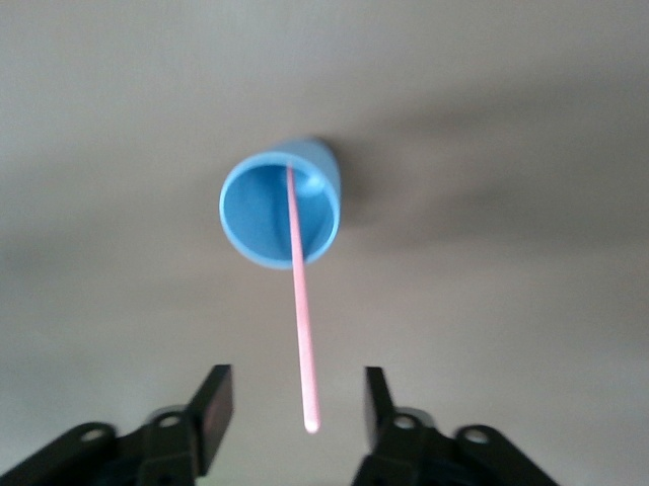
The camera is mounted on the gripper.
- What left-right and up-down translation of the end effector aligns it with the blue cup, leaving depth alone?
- Left by 4.2 centimeters; up by 7.2 centimeters.
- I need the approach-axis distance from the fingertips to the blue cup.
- About 14.0 centimeters.
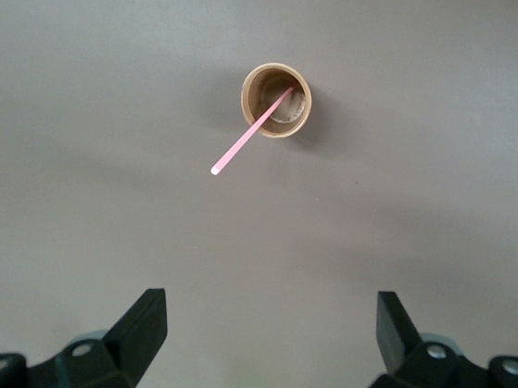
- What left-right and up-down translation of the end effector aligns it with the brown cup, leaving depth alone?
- Right by 0.4 centimeters; up by 9.4 centimeters.
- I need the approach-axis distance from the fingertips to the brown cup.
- About 37.1 centimeters.
